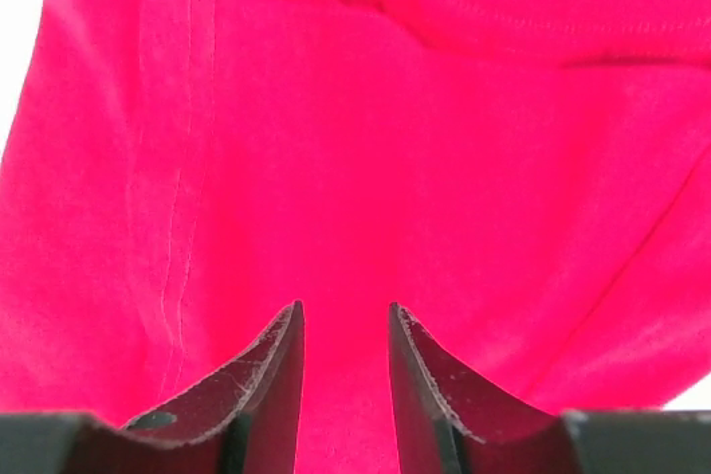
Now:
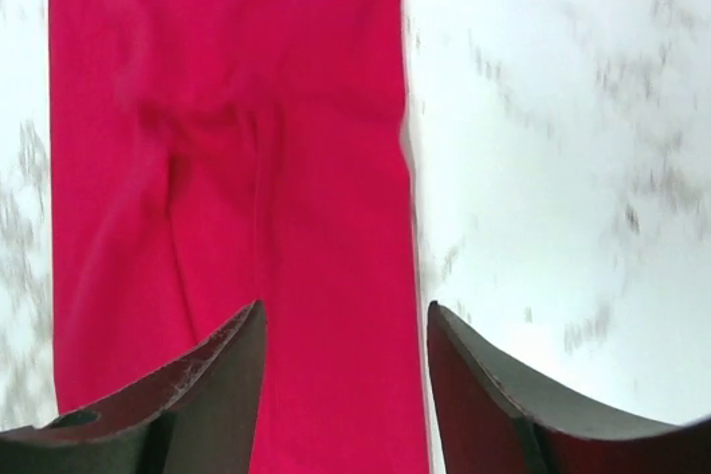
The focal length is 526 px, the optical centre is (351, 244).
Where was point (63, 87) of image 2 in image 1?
out of view
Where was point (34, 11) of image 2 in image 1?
out of view
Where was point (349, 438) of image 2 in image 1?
out of view
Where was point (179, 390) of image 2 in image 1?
on the gripper
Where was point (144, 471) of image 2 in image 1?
on the gripper
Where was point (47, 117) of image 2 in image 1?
out of view
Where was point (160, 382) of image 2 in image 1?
on the gripper
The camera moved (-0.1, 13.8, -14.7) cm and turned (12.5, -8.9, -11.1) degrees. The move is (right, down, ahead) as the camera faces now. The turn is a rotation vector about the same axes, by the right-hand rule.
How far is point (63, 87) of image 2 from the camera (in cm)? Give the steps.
Match in image 1: out of view, so can't triangulate
Depth: about 36.3 cm
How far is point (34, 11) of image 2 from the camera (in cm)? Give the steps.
Match in image 1: out of view, so can't triangulate
Depth: about 37.8 cm
